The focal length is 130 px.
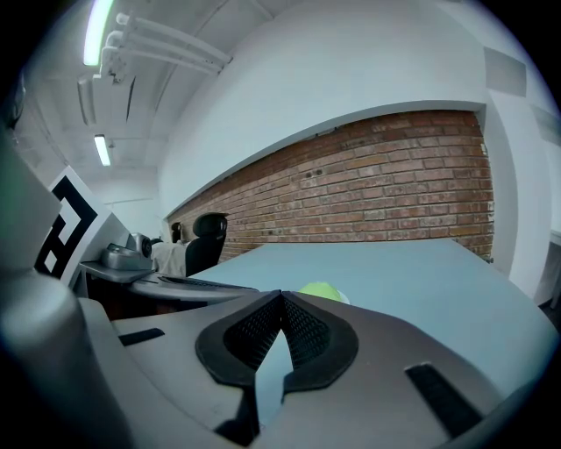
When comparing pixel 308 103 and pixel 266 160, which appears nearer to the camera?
pixel 308 103

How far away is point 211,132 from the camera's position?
3.570 feet

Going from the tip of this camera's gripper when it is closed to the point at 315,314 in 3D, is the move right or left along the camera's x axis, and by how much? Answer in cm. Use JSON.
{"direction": "right", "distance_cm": 2.7}

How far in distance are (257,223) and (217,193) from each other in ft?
2.19

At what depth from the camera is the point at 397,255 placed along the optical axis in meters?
0.43

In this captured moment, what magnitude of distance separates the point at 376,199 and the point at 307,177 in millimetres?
422

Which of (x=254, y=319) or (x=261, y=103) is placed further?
(x=261, y=103)

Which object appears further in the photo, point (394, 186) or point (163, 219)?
point (163, 219)

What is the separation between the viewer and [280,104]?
65.6 cm

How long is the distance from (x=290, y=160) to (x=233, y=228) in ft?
2.85

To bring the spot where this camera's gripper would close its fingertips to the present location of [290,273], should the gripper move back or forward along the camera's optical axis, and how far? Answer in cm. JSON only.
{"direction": "forward", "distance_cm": 39.5}

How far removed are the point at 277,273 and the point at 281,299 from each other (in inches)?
17.67

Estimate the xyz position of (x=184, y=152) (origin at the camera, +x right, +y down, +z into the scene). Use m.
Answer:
(-1.418, -1.052, 1.533)

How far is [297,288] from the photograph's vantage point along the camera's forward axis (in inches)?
15.36

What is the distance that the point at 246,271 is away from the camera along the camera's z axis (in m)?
0.58

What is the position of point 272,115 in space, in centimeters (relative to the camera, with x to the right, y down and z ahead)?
(-6.2, -69.4, 70.3)

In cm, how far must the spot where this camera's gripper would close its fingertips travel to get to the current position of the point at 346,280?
36.7

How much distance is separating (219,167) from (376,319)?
52.20 inches

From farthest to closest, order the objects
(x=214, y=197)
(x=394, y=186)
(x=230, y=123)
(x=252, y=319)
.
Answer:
(x=214, y=197), (x=230, y=123), (x=394, y=186), (x=252, y=319)

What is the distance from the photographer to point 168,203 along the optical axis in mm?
2331

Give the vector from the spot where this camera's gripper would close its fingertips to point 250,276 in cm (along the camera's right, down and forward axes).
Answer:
(-12.4, 16.5, 41.5)

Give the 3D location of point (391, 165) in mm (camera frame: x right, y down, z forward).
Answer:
(556, -300, 527)

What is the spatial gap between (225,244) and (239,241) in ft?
0.94

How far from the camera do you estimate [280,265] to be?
59.8 cm

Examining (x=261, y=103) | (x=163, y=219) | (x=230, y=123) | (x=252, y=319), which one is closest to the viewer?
(x=252, y=319)

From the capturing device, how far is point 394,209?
55.5 centimetres

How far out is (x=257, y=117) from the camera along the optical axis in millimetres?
767
